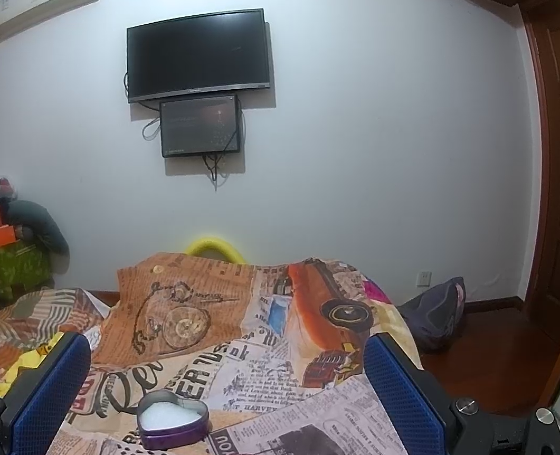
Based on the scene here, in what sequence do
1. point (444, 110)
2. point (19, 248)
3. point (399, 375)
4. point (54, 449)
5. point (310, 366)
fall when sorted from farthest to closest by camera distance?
point (444, 110)
point (19, 248)
point (310, 366)
point (54, 449)
point (399, 375)

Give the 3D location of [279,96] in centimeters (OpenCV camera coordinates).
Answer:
(1.5, -65.4, 154.4)

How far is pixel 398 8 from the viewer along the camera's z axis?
144.9 centimetres

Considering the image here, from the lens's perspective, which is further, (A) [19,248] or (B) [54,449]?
(A) [19,248]

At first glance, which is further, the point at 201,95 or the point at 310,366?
the point at 201,95

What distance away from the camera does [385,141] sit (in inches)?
63.20

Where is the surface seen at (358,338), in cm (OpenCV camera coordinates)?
(20.1, 26.6, 75.7)

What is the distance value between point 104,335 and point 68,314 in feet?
1.31

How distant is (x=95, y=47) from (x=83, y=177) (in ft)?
2.55

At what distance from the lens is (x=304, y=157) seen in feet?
5.29

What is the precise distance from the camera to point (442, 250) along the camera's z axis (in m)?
1.74

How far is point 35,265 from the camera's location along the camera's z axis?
147.3 centimetres

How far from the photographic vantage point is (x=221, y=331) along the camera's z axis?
2.373 feet

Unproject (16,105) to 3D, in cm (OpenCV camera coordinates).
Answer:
(-161.6, -81.9, 145.6)

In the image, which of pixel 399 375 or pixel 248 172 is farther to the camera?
pixel 248 172

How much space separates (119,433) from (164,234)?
4.626 ft

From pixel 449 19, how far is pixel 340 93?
0.92m

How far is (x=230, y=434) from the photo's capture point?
0.37 meters

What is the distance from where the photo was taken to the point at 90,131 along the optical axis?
153.0cm

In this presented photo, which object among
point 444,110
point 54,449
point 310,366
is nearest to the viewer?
point 54,449

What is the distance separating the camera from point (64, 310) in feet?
3.34

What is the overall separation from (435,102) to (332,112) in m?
0.61

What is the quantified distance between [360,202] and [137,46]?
1413 mm
